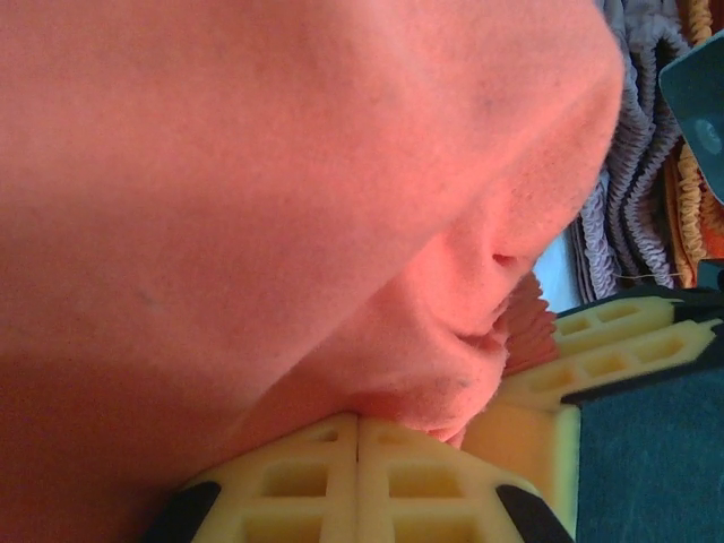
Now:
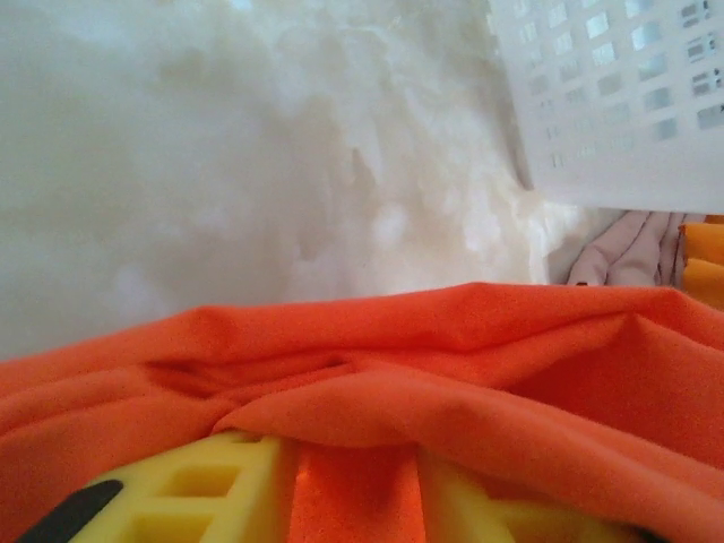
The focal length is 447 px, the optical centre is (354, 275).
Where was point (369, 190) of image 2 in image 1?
out of view
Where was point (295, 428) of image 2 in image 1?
moved
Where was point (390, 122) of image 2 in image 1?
out of view
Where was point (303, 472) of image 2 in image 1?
moved
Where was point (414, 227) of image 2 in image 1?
out of view
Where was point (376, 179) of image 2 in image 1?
out of view
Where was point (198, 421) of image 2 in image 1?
moved
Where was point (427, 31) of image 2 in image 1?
out of view
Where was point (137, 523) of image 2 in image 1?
on the gripper
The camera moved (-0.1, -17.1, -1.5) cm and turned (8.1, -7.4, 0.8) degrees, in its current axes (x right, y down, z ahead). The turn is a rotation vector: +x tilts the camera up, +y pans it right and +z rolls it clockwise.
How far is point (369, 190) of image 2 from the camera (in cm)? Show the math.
Match in image 1: out of view, so can't triangulate
Estimated depth ≈ 13.7 cm
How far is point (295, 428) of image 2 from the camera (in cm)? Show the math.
Match in image 1: it moved, so can't triangulate
Estimated depth ≈ 7.6 cm
